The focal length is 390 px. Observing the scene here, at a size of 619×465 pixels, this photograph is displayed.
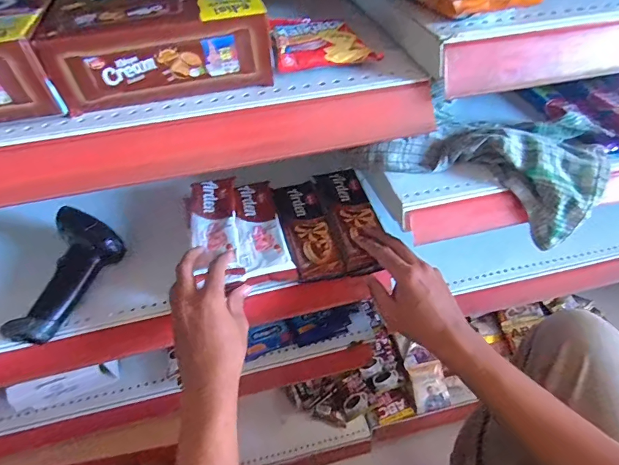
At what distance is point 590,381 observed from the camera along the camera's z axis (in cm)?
40.7

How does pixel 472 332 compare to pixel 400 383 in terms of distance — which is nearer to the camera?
pixel 472 332

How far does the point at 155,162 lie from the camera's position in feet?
1.046

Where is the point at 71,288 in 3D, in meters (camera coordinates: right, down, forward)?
(-0.278, 0.065, 0.458)

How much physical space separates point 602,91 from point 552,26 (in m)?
0.300

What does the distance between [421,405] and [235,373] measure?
0.624m

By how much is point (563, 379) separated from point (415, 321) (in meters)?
0.186

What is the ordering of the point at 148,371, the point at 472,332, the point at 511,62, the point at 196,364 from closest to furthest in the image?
the point at 511,62
the point at 196,364
the point at 472,332
the point at 148,371

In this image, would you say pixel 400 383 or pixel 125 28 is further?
pixel 400 383

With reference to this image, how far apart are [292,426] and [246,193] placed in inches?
22.21

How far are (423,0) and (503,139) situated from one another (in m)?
0.181

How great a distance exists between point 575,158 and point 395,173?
0.199 meters

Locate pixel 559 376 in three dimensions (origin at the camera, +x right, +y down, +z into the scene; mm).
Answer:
(280, 161, 439)

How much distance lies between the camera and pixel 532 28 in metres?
0.317

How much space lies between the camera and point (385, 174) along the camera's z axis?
1.542 ft

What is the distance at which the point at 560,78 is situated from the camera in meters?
0.320

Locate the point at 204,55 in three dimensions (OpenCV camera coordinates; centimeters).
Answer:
(-7.8, -13.1, 29.0)

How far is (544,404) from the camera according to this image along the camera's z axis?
351 mm

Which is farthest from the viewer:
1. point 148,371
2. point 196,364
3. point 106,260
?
point 148,371

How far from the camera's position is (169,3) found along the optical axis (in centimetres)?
29.1

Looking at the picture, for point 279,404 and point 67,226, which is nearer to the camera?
point 67,226

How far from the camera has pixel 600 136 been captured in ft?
1.568

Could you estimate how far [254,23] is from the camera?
284mm
